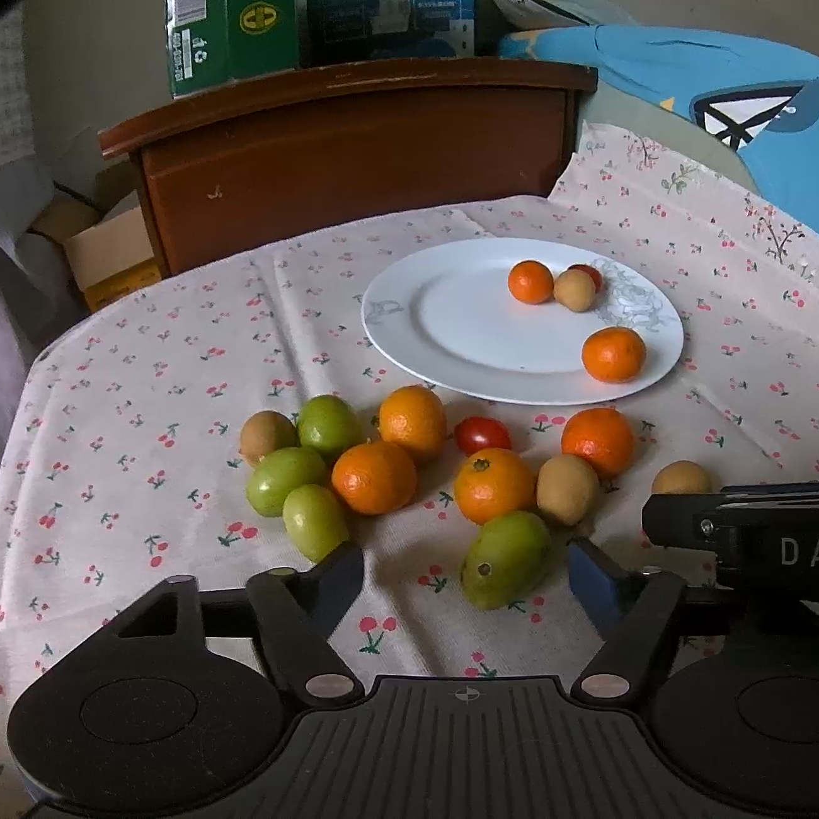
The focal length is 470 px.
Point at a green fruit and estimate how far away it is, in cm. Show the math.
Pixel: (506, 557)
Edge pixels: (482, 610), (531, 512)
Apparent size = √((531 - 482)² + (610 - 512)²) = 110 px
Physical size ≈ 3.7 cm
Distance from the camera = focal length · physical size / apparent size = 470 · 3.7 / 110 = 15.8 cm
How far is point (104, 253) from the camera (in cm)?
39.8
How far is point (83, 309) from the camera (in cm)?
43.1
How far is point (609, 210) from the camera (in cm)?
42.8
